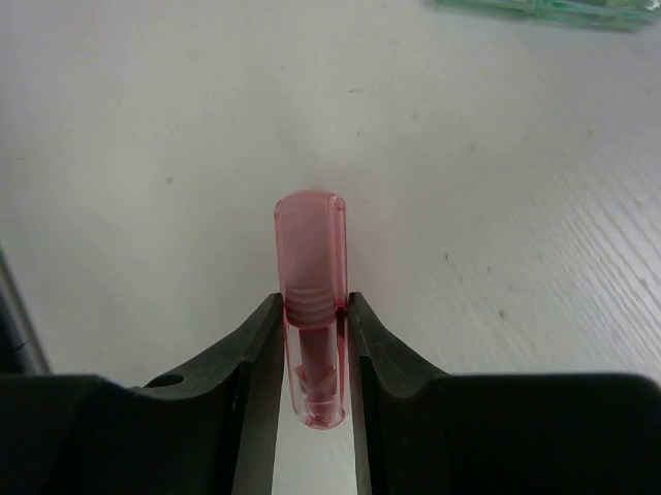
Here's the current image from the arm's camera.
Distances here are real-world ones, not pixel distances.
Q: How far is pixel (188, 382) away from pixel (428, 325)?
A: They're about 11.0 cm apart.
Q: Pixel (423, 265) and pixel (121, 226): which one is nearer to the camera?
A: Pixel (423, 265) is the nearer one.
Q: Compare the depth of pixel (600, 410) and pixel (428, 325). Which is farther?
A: My answer is pixel (428, 325).
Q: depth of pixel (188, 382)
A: Pixel (188, 382) sits about 7.2 cm away.
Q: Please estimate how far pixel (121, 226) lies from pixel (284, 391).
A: They're about 12.0 cm apart.
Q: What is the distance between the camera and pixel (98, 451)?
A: I'd say 3.6 cm.
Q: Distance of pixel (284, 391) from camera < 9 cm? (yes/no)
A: no
